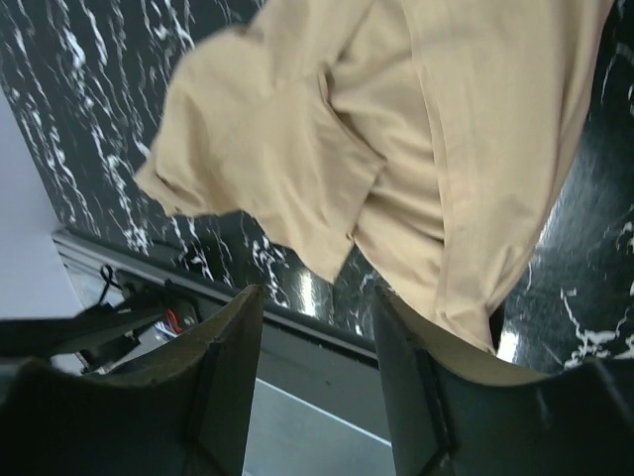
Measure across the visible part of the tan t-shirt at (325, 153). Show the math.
Actual span ~ 34.4 cm
Edges: (161, 124), (558, 194)
Span in the image = sqrt((558 - 161)**2 + (194 - 124)**2) = 403 px
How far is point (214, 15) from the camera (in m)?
0.344
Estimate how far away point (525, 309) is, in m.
0.320
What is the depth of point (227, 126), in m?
0.355
